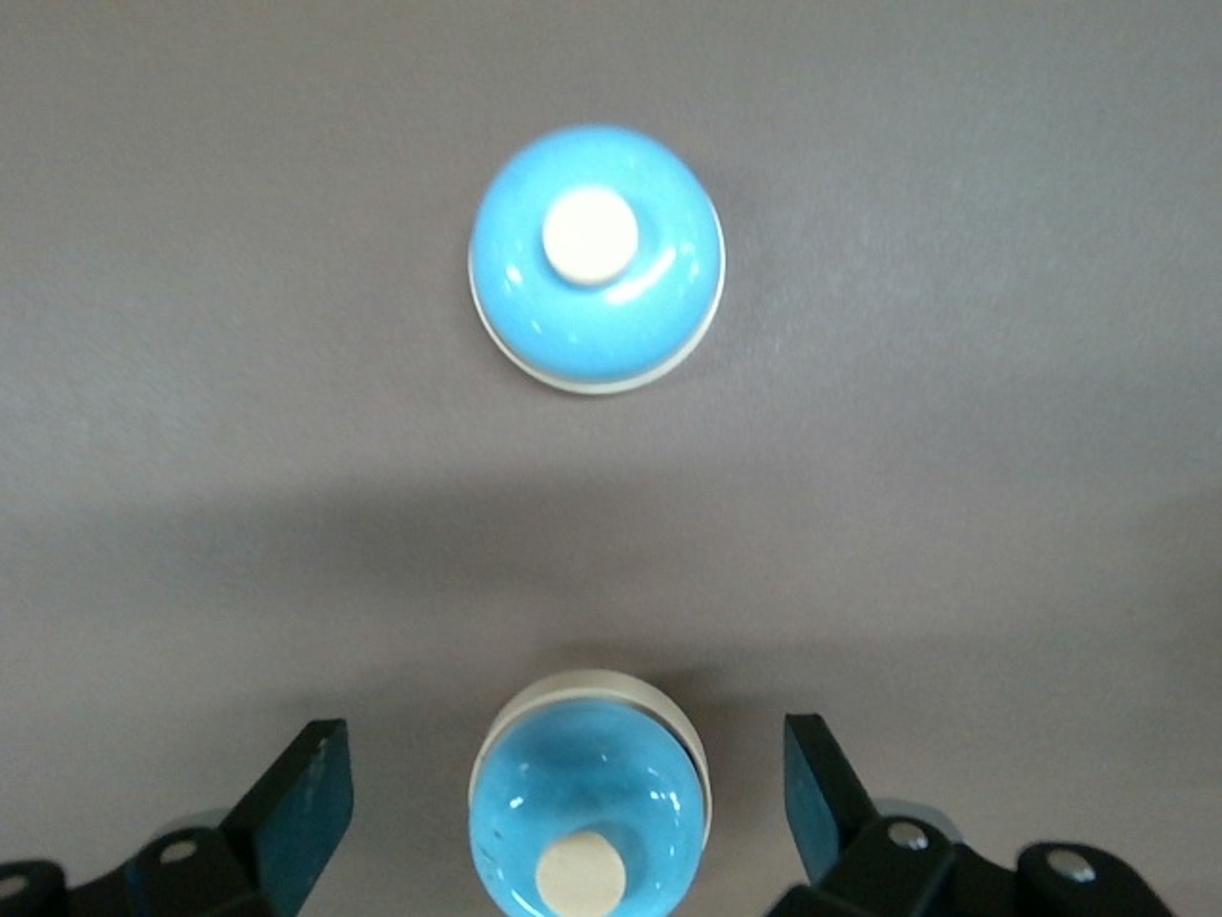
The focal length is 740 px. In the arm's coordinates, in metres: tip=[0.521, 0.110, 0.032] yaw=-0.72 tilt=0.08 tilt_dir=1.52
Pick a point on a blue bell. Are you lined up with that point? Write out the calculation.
Blue bell: at (589, 803)
Where the gripper would land: (573, 703)
Gap right in the image ≈ 0.005 m
Gap up in the image ≈ -0.016 m
Image right, in the arm's axes = (cos(yaw), sin(yaw)) = (cos(-0.72), sin(-0.72)) = (0.752, -0.659)
Image up, in the arm's axes = (-sin(yaw), cos(yaw)) = (0.659, 0.752)
Move = gap right × image right + gap up × image up = 0.005 × (0.752, -0.659) + (-0.016) × (0.659, 0.752) = (-0.007, -0.015) m
Target = tip + move = (0.521, 0.110) + (-0.007, -0.015) = (0.514, 0.095) m
Length of the move = √((-0.007)² + (-0.015)²) = 0.017 m
Lined up (within 0.02 m)? 0.017 < 0.02, so yes
